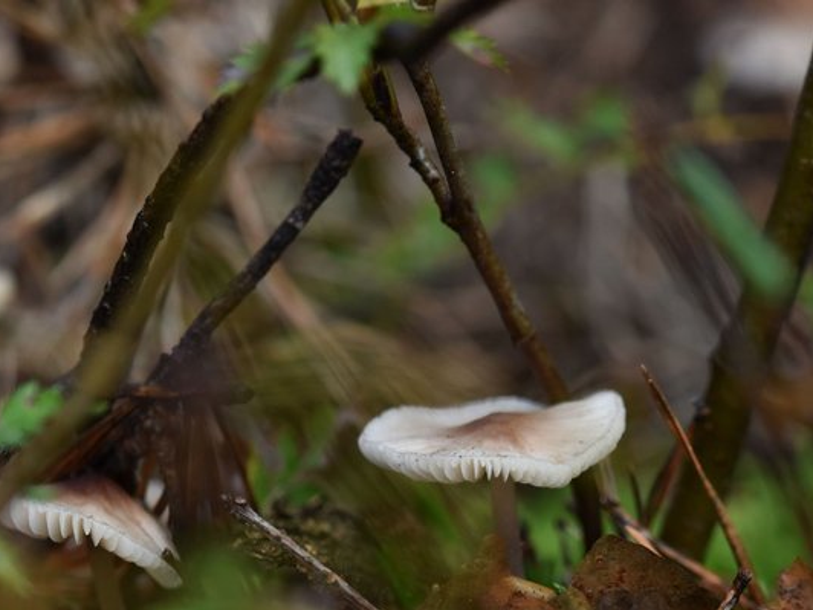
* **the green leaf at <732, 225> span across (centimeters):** 0.6
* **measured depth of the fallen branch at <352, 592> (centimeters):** 27.1
